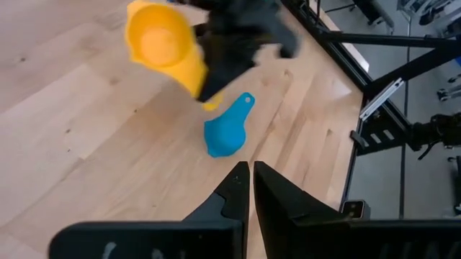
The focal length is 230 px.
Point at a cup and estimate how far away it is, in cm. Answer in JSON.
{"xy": [164, 44], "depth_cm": 25.7}
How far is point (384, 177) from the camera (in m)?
2.185
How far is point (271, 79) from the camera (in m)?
0.511
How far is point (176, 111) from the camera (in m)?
0.362
